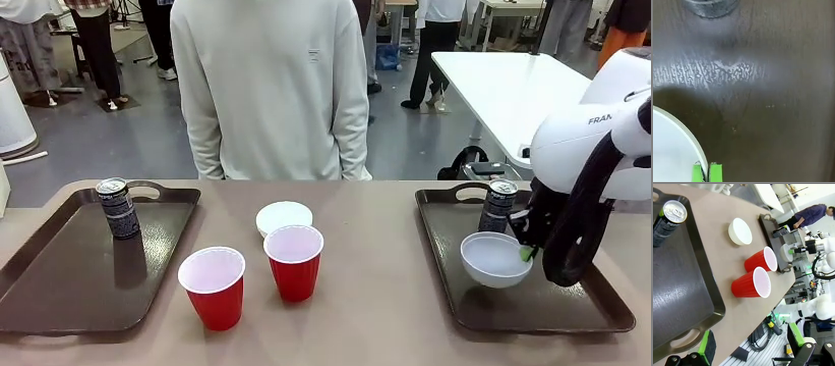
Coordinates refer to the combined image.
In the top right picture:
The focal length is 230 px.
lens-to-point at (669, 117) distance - 142 mm
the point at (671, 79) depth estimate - 206 mm
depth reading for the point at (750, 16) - 205 mm
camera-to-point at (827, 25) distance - 212 mm
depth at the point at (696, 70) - 207 mm
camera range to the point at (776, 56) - 211 mm
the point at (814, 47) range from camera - 213 mm
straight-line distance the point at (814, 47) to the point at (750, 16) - 67 mm
